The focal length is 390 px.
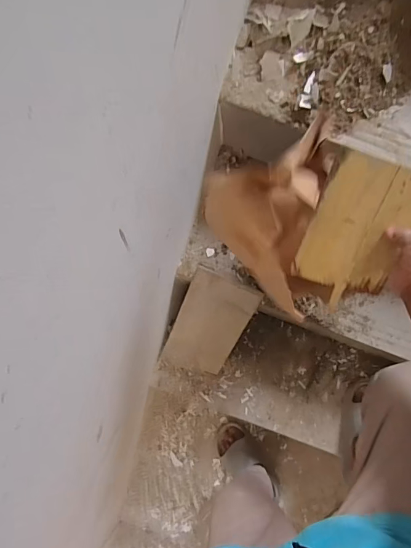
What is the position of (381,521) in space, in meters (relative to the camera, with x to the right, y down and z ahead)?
(0.197, 0.278, 0.379)

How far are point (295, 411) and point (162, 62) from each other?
2.589 feet

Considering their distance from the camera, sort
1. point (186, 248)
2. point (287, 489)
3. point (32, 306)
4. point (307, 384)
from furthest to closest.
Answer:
1. point (287, 489)
2. point (307, 384)
3. point (186, 248)
4. point (32, 306)

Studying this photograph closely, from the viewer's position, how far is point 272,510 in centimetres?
61.5

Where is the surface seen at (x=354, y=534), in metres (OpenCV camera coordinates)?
(0.164, 0.286, 0.370)

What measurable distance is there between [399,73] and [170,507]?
1.298 metres

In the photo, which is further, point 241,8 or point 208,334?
point 208,334

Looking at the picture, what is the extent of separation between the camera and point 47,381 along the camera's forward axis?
40.5 cm

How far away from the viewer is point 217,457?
3.528 ft

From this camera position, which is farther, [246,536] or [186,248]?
[186,248]

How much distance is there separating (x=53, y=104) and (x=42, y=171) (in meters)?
0.043

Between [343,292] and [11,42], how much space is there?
497 millimetres

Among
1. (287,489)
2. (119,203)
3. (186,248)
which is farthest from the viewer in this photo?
(287,489)

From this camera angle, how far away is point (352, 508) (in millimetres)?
428

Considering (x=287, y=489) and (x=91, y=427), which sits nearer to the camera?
(x=91, y=427)

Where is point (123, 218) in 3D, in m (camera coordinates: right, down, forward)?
(-0.093, -0.058, 0.483)

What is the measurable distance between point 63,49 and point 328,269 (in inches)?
16.36

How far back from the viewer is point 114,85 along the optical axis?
14.79 inches

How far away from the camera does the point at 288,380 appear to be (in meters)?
0.954

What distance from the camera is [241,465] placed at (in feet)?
3.383

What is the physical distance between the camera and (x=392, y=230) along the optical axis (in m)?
0.530

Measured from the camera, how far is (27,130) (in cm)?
27.9

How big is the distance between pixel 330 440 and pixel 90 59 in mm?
921
